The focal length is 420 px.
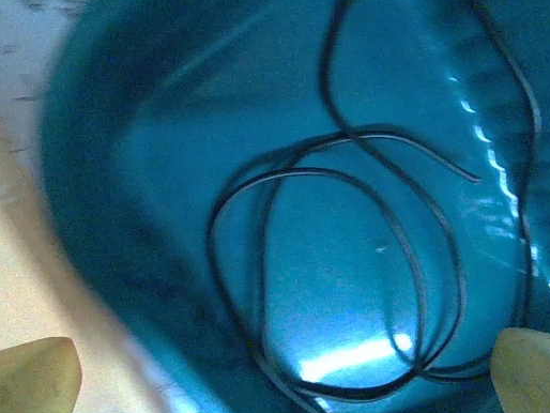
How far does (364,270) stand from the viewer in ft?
0.600

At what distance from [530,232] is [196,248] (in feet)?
0.547

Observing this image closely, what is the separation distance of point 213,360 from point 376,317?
74 millimetres

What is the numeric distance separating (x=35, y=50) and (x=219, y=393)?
141 millimetres

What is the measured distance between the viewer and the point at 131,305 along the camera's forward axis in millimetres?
153

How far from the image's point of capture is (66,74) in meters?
0.133

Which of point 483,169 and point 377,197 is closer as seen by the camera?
point 377,197

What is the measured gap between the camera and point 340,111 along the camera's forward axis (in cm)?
17.0

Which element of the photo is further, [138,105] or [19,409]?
[138,105]

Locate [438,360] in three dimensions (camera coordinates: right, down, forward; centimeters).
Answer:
(7.9, 7.4, 20.0)

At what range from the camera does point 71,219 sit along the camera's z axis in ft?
0.467

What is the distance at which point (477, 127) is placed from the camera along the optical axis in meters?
0.194

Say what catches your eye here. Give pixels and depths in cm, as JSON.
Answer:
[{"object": "teal bowl", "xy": [146, 159], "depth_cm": 15.0}]

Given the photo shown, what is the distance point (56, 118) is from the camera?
13.6 cm

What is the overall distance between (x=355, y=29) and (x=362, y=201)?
0.071m

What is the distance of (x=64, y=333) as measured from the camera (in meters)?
0.146

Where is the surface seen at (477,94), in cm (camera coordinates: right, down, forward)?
(9.3, -5.1, 18.9)

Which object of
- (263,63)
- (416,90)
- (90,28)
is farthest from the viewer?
(416,90)
